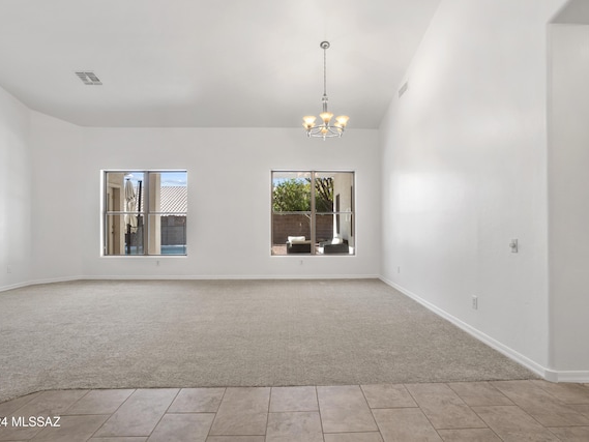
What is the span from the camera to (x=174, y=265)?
7.39 metres

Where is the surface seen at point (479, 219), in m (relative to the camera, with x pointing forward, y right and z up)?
(3.36, 1.77, 0.01)

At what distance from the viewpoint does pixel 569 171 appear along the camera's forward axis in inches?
95.6

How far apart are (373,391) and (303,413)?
0.52 m

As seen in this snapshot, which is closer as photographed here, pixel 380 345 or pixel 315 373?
pixel 315 373

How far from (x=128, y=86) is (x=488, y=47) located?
213 inches

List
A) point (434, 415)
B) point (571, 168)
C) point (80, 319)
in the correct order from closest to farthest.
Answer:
point (434, 415), point (571, 168), point (80, 319)

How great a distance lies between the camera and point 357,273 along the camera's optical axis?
742 centimetres

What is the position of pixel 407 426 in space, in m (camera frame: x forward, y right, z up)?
(1.89, 0.61, -1.10)

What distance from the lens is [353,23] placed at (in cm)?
476

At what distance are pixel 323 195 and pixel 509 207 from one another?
503 cm

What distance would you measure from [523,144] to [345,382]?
2240 mm

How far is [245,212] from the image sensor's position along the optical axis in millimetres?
7404

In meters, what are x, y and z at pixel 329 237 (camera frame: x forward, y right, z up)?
(7.77, 0.77, -0.36)

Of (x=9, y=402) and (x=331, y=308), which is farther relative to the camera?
(x=331, y=308)

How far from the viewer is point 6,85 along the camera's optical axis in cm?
600

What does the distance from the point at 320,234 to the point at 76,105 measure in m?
5.30

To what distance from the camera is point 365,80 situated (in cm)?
593

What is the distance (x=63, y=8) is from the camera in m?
4.51

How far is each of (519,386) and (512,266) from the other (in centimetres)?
93

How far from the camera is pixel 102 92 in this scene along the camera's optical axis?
20.5ft

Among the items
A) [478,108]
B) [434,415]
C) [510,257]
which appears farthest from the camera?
[478,108]

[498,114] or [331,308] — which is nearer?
[498,114]
